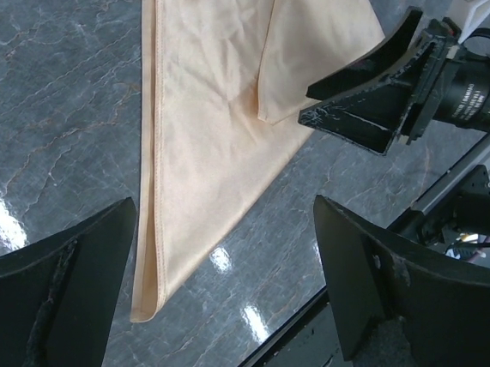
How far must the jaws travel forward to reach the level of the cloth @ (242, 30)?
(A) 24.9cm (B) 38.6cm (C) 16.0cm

A

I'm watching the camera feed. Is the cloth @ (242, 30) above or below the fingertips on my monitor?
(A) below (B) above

B

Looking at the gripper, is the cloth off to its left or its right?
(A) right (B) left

A

